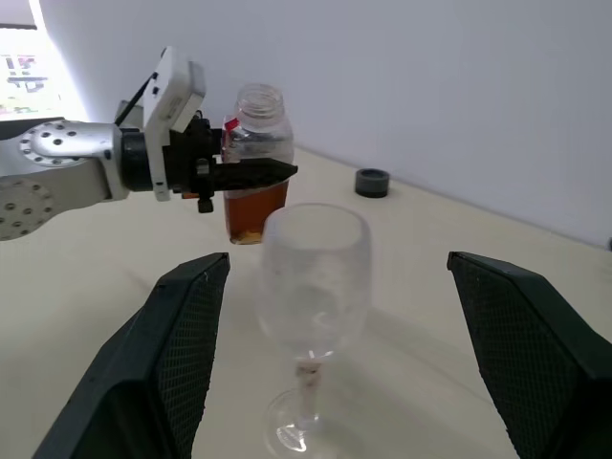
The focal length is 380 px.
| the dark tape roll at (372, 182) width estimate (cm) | 6.2 |
